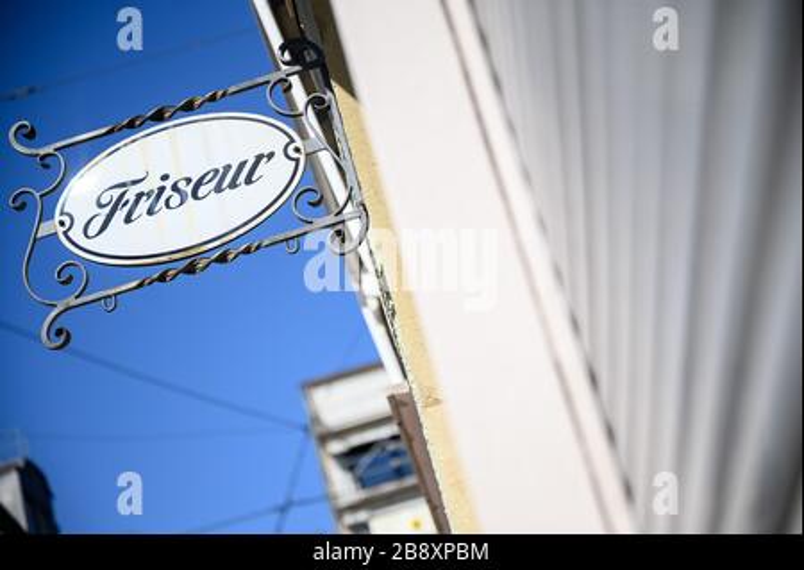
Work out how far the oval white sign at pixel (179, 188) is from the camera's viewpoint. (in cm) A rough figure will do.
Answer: Roughly 337 cm.
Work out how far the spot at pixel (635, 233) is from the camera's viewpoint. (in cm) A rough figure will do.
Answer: Roughly 300 cm.
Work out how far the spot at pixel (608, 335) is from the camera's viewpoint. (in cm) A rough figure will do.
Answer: Roughly 301 cm.
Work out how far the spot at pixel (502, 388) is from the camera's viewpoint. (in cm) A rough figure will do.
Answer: Roughly 300 cm.
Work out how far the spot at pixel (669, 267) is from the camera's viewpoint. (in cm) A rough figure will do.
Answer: Roughly 299 cm.
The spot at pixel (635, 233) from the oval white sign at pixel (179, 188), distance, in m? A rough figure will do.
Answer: Roughly 1.23 m.
